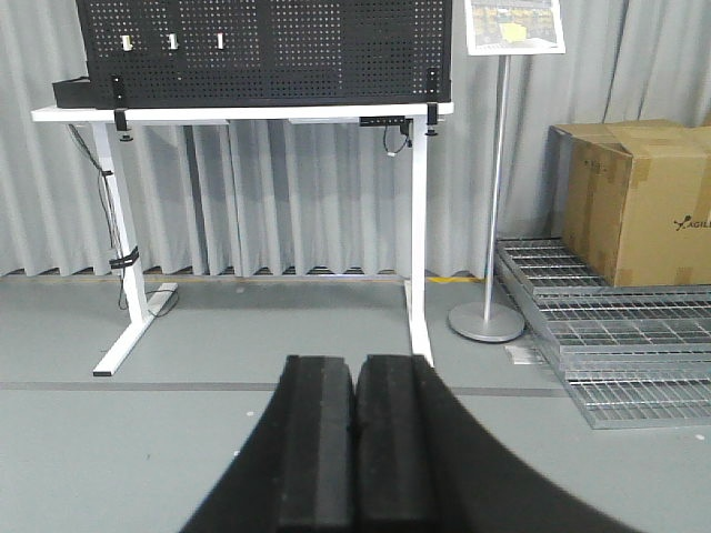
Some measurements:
From where the camera stands, is the spot at (433, 233) or the spot at (134, 413) closer?
Answer:
spot at (134, 413)
Is the spot at (450, 170) nearer to the point the photo was taken from than the spot at (310, 481)?
Answer:
No
how far away is the spot at (692, 162) from the camera in this shot
[metres] Number only.
Answer:
1.71
Quick one: depth of the spot at (73, 188)? [metres] Number only.
Answer:
2.40
Estimate how far from the lens the spot at (197, 277) is. [metres] Number only.
Answer:
2.48
